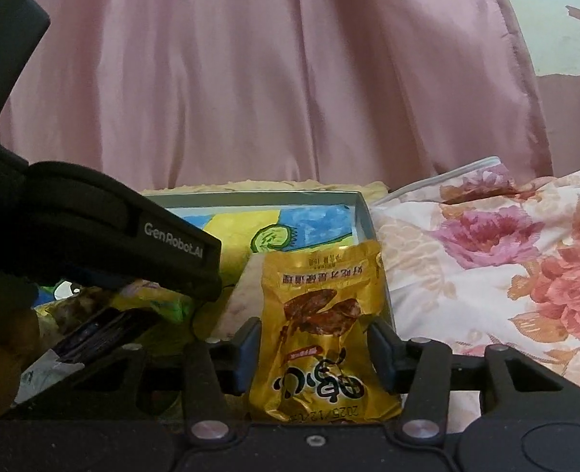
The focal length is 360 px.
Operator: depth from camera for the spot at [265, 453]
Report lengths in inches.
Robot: 2.0
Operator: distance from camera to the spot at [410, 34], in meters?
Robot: 0.306
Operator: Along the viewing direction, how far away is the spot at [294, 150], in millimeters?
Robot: 520
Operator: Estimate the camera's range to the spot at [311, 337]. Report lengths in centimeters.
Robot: 13.2
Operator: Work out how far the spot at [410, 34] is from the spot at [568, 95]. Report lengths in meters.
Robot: 0.372
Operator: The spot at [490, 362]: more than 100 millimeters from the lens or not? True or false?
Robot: false
